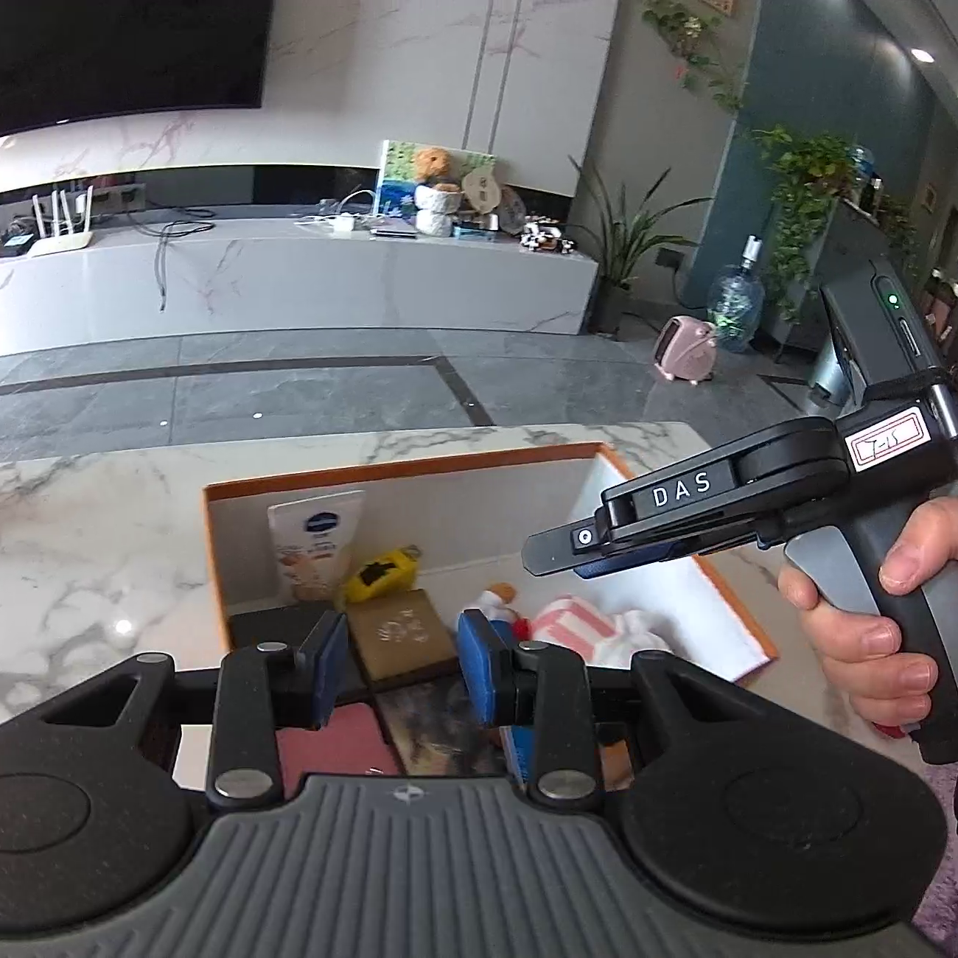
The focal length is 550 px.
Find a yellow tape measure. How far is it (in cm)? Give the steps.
Pixel: (381, 575)
Edge pixels: (346, 585), (419, 564)
Apparent span = √((419 − 346)² + (585 − 564)²) = 76 px
Physical span ≈ 5.2 cm
Depth = focal length × physical span / apparent span = 550 × 5.2 / 76 = 37.6 cm
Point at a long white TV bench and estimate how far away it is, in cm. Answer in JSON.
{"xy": [257, 280], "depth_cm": 153.8}
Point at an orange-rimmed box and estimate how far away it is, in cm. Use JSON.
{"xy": [405, 468], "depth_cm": 36.4}
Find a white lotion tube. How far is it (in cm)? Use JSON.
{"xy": [317, 542], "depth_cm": 34.4}
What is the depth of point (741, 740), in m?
0.061
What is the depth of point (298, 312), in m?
1.646
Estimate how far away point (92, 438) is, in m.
1.151
